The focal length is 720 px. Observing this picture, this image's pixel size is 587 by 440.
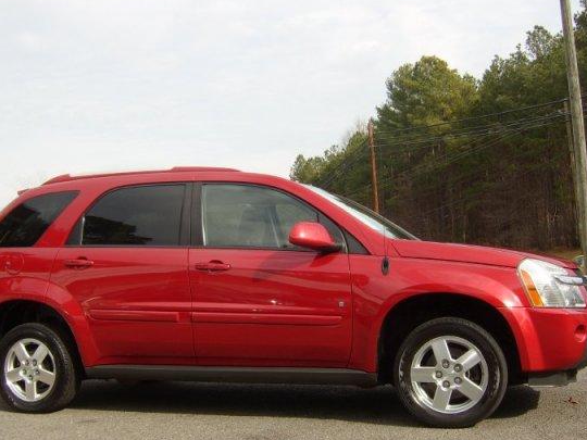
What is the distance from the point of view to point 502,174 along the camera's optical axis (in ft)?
182

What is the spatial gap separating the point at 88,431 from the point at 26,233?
170cm

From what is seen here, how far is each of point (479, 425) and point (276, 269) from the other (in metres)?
1.68

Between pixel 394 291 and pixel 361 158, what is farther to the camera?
pixel 361 158

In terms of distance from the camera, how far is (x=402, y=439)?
14.5ft

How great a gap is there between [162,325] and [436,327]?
1888 mm

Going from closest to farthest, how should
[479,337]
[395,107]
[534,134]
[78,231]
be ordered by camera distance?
[479,337] → [78,231] → [534,134] → [395,107]

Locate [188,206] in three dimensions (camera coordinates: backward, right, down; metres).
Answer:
(-5.26, -0.77, -0.10)

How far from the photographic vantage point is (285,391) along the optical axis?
20.1ft

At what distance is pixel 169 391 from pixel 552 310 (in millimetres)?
3441

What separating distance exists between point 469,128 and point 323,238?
172 feet

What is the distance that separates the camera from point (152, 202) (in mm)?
5356

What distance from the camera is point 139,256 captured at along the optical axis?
16.9 feet

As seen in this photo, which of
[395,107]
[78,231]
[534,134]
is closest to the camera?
[78,231]

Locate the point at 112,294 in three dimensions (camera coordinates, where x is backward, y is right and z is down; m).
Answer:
(-5.13, -1.31, 0.54)

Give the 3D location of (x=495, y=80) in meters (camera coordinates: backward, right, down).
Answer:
(-52.93, 14.75, -10.18)

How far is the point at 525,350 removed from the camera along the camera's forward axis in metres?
4.51

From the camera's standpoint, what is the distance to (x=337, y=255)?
486 centimetres

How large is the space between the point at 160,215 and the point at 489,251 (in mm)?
2363

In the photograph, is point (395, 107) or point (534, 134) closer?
point (534, 134)

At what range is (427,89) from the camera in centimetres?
5898

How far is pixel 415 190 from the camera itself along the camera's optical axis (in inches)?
2555

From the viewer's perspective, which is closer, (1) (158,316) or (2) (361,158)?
(1) (158,316)
